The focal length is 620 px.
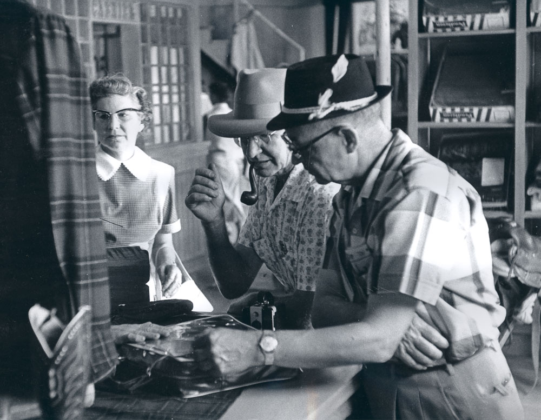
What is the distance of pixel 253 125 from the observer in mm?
1625

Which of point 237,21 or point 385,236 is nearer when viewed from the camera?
point 385,236

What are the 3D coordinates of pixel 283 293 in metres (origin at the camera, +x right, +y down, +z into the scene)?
(0.04, 0.23, 1.75)

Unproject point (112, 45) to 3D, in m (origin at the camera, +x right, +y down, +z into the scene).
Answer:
(-0.45, -0.47, 1.76)

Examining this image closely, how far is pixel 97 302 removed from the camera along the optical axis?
1.62 meters

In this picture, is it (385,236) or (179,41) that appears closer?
(385,236)

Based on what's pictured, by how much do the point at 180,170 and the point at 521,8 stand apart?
3.28 feet

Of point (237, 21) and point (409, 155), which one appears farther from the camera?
point (237, 21)

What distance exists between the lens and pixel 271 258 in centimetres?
180

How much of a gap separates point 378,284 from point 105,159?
0.85 metres

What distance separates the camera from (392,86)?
161cm

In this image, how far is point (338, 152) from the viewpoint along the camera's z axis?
4.61 feet

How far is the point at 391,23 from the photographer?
1665mm

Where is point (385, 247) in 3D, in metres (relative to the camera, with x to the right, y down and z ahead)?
(0.25, 0.08, 1.36)

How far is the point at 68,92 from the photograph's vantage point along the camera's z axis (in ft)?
5.11

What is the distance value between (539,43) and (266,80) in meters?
0.71

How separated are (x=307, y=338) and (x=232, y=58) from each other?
79 cm

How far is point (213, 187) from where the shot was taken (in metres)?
1.73

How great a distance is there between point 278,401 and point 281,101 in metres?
0.72

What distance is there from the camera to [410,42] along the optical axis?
165 cm

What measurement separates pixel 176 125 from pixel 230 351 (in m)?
0.71
